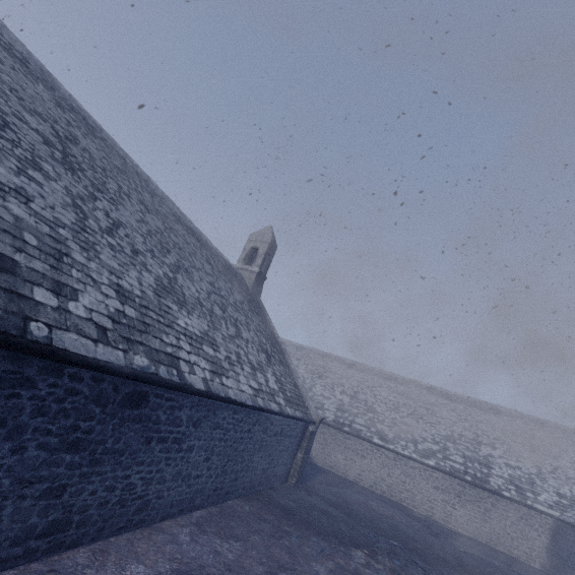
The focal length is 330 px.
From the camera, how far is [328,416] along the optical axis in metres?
25.0

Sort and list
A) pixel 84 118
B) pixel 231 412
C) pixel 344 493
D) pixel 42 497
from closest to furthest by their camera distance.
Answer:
pixel 42 497
pixel 231 412
pixel 84 118
pixel 344 493

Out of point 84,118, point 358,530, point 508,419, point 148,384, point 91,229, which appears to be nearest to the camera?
point 148,384

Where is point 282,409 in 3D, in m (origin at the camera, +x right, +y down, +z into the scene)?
(-0.19, 4.59, 12.17)

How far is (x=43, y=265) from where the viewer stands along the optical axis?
472 cm

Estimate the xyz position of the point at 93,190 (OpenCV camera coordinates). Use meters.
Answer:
(-4.57, -2.28, 7.60)

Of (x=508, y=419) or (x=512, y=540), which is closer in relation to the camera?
(x=512, y=540)

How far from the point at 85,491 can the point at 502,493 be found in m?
23.5

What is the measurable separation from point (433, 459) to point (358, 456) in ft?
16.0

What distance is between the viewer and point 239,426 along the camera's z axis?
9493mm

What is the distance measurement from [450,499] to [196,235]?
21912 millimetres

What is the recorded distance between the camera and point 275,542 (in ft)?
27.3

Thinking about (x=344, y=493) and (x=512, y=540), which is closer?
(x=344, y=493)

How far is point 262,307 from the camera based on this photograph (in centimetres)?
1962

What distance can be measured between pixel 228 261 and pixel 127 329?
1239 centimetres

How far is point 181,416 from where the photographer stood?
6.98 metres

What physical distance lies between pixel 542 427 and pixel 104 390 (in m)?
31.5

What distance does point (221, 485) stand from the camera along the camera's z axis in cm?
929

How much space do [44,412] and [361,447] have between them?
74.5 feet

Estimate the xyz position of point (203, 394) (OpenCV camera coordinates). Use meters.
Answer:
(-1.89, 2.41, 7.26)

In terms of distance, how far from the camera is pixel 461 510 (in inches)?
789

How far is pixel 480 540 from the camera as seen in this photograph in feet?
63.1

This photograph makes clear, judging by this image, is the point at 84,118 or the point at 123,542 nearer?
the point at 123,542
